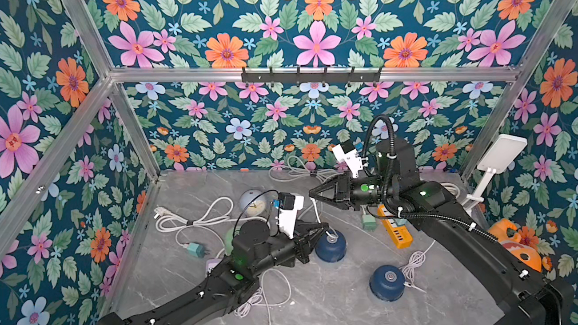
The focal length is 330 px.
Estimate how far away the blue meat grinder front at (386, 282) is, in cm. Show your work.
Edge pixels: (386, 263), (386, 301)
True size ≈ 9.5 cm
Apparent size = 301 - 263 = 38 px
Distance from the camera = focal length × true size / apparent size = 330 × 9.5 / 38 = 82.5 cm
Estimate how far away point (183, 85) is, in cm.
99.0
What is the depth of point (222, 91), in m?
1.009
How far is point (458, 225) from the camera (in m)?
0.517
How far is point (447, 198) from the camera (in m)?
0.567
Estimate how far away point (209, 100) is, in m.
1.033
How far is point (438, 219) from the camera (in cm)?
53.3
